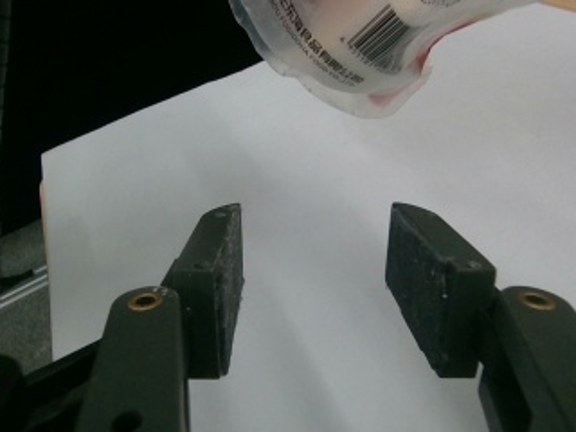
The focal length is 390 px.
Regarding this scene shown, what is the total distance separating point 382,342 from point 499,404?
0.134 m

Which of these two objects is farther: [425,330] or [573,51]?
[573,51]

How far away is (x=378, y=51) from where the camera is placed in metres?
0.123

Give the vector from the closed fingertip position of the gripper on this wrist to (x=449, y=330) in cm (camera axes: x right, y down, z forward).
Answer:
(2.3, 1.6, -3.7)

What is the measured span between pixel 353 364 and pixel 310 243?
0.080 m

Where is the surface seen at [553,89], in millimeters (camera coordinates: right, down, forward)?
(204, -98, 300)

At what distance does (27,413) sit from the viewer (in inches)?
2.27

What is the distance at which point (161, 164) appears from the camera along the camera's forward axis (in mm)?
335

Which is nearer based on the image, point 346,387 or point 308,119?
point 346,387

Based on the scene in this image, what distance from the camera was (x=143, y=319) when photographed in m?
0.065

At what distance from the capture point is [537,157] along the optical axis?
25.6 cm

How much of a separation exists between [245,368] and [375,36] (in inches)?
6.45

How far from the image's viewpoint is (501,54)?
13.67 inches

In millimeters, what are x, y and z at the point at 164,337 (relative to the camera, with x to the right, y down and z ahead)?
(-19, 19, 61)

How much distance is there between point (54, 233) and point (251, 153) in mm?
167

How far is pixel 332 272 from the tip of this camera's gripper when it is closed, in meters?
0.121

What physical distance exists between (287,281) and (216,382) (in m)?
0.067

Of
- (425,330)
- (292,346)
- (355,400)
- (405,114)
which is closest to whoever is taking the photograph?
(425,330)

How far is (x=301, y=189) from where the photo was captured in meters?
0.280

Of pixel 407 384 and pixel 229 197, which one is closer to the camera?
pixel 407 384

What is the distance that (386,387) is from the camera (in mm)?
181

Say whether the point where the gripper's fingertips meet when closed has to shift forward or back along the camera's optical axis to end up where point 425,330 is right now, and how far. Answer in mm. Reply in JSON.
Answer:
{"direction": "back", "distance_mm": 28}

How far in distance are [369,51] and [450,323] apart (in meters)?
0.087

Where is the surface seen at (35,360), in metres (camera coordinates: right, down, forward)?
(-0.671, 0.385, 1.027)

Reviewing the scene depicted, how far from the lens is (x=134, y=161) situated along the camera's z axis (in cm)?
34.6

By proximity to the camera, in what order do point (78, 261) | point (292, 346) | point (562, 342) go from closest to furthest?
point (562, 342) < point (292, 346) < point (78, 261)

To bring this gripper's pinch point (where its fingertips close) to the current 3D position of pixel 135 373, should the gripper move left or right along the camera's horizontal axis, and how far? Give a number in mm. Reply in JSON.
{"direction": "left", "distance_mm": 29}
